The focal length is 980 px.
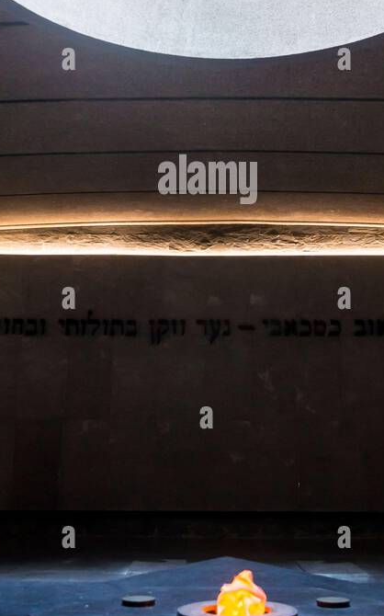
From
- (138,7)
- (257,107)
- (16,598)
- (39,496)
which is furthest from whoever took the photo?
(39,496)

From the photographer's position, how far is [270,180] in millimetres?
12625

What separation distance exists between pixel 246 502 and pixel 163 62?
20.0ft

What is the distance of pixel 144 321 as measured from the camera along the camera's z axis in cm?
1316

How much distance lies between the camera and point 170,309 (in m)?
13.2

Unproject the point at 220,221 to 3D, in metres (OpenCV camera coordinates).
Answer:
(0.42, -1.29, 14.56)

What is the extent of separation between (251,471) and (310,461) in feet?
2.51

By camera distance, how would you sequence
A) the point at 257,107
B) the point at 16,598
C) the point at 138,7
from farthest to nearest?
the point at 257,107 → the point at 138,7 → the point at 16,598

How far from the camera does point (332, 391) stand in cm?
1294

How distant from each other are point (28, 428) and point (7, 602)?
6871mm

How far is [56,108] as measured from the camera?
10586mm

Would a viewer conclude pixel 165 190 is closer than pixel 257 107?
No

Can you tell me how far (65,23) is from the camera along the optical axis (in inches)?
329

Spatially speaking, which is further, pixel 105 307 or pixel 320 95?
pixel 105 307

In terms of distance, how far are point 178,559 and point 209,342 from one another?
11.2 ft

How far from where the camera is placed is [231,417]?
1287 centimetres

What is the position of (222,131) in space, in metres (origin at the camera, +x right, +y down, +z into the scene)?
(0.35, -2.01, 11.13)

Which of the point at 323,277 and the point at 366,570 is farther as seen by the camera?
the point at 323,277

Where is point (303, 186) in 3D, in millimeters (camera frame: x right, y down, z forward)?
(1465, -1598, 12795)

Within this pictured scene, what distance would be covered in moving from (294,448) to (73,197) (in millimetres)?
4434

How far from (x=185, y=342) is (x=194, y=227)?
7.51 feet

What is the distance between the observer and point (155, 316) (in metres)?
13.2

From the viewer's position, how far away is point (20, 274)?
1329 centimetres
